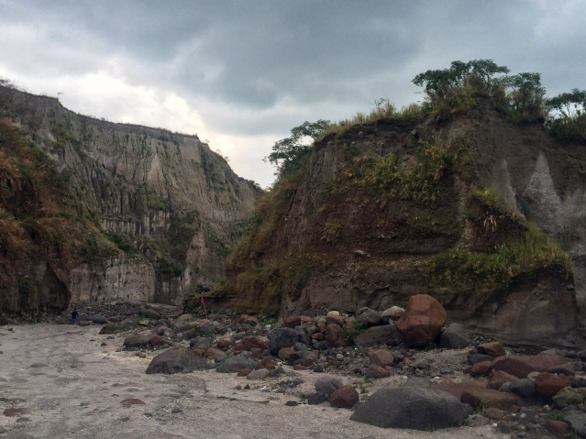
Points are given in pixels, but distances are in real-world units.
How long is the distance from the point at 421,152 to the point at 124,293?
5141cm

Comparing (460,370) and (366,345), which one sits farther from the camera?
(366,345)

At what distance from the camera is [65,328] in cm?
2240

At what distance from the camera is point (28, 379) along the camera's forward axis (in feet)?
29.4

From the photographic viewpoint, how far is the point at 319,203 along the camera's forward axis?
1847 centimetres

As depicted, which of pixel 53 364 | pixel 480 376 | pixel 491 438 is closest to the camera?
pixel 491 438

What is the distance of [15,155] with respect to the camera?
31239 millimetres

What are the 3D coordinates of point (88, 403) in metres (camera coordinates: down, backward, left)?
(2.57, -7.15, 2.85)

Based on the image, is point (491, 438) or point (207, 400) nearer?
point (491, 438)

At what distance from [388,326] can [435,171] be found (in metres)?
6.10

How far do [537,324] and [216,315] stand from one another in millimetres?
13782

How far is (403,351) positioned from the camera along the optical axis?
10.4 meters

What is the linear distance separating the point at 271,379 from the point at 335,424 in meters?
2.87

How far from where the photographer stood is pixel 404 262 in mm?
14791

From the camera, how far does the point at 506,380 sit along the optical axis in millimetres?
7301

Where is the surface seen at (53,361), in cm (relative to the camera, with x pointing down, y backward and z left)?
(321, -1159, 541)

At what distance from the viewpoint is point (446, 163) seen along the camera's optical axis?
15556 millimetres

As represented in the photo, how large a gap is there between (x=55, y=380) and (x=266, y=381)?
3.71m

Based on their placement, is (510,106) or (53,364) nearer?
(53,364)

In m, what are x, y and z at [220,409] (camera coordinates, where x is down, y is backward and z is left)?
(2.59, -7.01, 0.99)

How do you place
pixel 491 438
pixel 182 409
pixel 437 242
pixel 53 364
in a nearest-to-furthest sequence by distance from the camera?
pixel 491 438, pixel 182 409, pixel 53 364, pixel 437 242

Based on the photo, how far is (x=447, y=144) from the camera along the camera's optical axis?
15.9 metres

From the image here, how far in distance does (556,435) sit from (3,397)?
23.6ft
